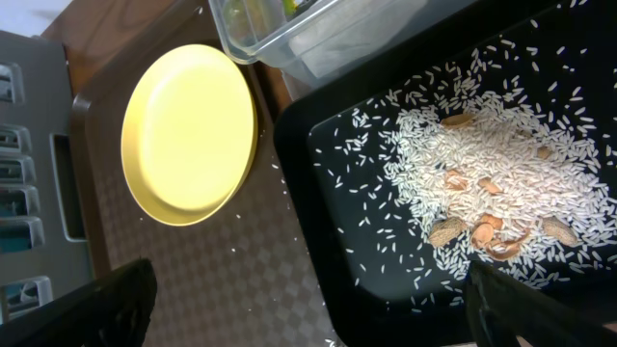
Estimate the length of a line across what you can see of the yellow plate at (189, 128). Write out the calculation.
True size ≈ 18.1 cm
Edge pixels: (188, 45), (188, 224)
Size in pixels = 224 - 45 = 179 px
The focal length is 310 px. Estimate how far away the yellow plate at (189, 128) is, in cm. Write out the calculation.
Depth = focal length × true size / size in pixels = 310 × 18.1 / 179 = 31.3 cm
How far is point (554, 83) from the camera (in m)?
0.195
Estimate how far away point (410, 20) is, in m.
0.223
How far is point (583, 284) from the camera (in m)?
0.184
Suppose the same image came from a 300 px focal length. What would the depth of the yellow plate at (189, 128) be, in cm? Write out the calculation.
Depth = focal length × true size / size in pixels = 300 × 18.1 / 179 = 30.3 cm
